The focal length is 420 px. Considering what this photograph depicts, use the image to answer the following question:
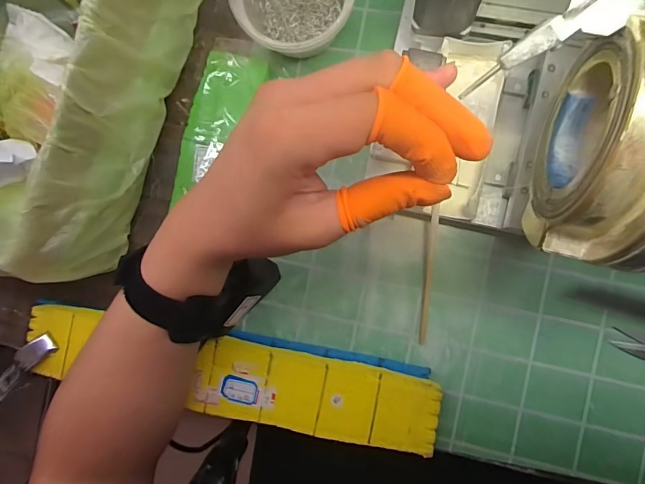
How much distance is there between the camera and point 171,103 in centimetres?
37.0

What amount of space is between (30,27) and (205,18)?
5.34 inches

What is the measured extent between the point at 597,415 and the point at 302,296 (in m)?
0.250

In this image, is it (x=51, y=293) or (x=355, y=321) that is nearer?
(x=355, y=321)

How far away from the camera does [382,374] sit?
0.322 meters

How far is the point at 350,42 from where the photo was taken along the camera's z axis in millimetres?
361

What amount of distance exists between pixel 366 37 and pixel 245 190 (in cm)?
24.8

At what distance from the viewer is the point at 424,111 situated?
0.570 ft

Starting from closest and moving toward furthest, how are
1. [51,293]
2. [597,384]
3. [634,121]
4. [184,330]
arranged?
[634,121] → [184,330] → [597,384] → [51,293]

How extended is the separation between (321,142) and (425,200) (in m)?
0.058

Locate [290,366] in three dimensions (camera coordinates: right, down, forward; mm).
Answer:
(-26, 99, 329)

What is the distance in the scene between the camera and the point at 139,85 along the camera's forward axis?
1.078ft

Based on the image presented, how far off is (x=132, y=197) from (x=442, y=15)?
27.7 cm

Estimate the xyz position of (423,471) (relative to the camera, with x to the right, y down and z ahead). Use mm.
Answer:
(147, 332, 603)

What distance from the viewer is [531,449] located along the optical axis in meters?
0.330

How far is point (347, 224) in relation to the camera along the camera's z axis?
0.642 ft

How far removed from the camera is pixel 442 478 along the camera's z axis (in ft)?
1.945

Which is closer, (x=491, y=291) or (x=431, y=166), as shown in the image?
(x=431, y=166)

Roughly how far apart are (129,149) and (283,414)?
24.7 centimetres

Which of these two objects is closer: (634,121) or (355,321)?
(634,121)

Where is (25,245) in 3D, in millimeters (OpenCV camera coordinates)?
(-207, 3, 291)

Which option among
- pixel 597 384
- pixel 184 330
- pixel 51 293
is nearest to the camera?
pixel 184 330

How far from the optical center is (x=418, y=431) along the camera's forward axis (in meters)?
0.317
